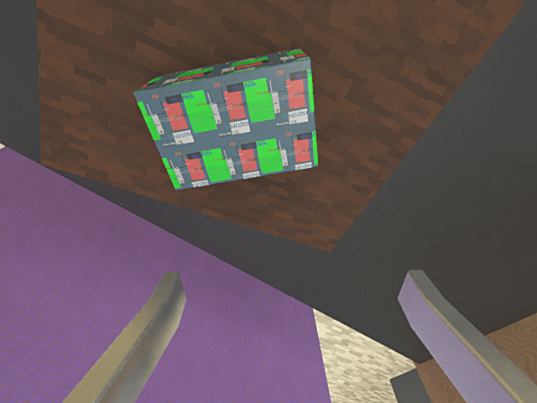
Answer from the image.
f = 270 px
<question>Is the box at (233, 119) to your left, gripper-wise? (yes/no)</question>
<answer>Yes</answer>
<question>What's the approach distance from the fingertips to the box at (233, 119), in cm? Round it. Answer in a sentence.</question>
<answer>Moving straight along its axis, the tool tip reaches the level of the box at (233, 119) after 15 centimeters.</answer>
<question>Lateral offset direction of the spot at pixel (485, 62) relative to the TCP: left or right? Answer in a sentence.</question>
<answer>In the photo, the spot at pixel (485, 62) is found to the right of the gripper.</answer>
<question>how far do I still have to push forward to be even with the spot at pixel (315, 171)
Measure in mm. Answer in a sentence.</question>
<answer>Depth-wise, along the approach, the spot at pixel (315, 171) lies in front of the fingers by 223 millimeters.</answer>
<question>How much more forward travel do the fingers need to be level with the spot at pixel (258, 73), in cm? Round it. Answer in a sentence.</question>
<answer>The forward offset of the spot at pixel (258, 73) from the gripper's fingertips along the gripper's axis is 15 centimeters.</answer>
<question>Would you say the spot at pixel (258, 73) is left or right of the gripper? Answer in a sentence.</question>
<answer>The spot at pixel (258, 73) is positioned to the gripper's left.</answer>
